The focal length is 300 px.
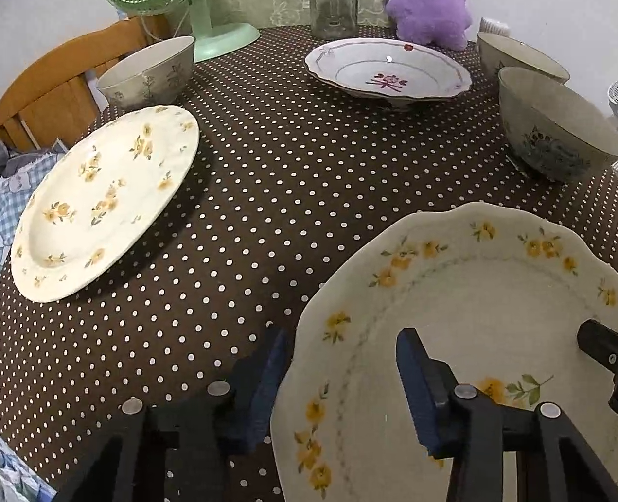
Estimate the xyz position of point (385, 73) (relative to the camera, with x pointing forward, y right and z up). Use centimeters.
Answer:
(29.2, 8.3, 20.5)

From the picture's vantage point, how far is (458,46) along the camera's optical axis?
14.05 inches

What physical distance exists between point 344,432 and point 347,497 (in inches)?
1.18

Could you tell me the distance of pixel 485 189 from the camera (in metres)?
0.19

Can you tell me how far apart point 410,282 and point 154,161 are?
21.7 centimetres

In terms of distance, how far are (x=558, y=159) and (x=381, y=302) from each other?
168mm

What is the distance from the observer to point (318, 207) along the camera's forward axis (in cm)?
19.4

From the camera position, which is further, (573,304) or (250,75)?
(250,75)

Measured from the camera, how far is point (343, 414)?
0.364 feet

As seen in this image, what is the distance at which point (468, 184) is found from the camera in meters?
0.20

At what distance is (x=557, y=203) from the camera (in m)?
0.18

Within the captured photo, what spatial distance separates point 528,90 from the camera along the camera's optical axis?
0.19 m

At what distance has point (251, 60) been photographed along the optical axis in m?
0.36

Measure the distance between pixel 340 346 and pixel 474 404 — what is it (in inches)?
2.54

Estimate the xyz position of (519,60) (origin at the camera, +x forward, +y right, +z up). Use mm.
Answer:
(203, 208, 199)

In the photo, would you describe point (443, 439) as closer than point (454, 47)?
Yes

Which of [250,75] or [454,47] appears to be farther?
[454,47]
